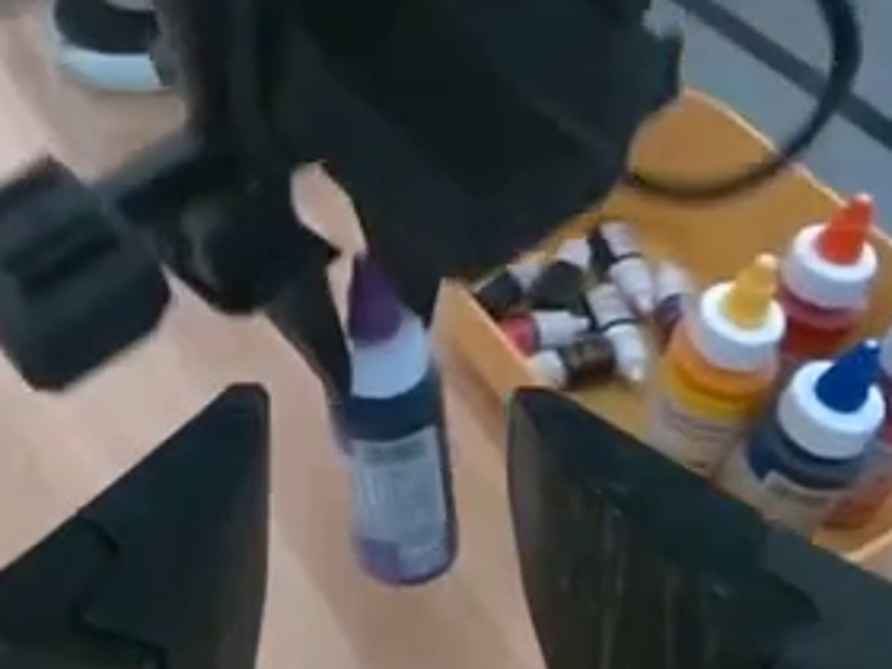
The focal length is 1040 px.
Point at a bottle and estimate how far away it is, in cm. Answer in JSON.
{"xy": [794, 466], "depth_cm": 32.7}
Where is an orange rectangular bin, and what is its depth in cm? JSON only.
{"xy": [696, 144], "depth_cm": 44.9}
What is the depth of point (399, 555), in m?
0.330
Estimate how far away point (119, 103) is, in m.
0.571
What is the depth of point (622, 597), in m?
0.081
